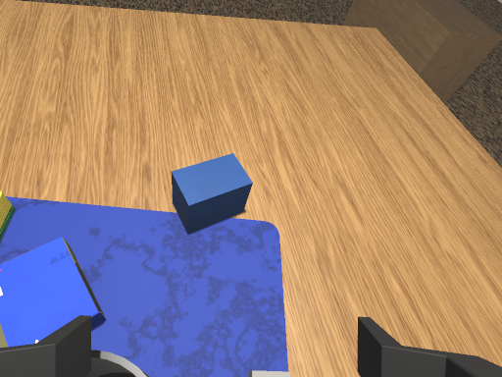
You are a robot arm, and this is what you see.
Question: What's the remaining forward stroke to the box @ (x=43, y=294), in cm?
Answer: 9.0 cm

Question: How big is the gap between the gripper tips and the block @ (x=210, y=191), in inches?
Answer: 5.8 in

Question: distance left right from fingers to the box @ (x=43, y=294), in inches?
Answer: 5.3 in to the left

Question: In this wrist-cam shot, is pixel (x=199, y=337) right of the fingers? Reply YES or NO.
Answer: NO

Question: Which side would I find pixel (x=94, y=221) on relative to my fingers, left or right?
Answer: left

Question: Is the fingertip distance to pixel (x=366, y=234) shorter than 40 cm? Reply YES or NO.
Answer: YES

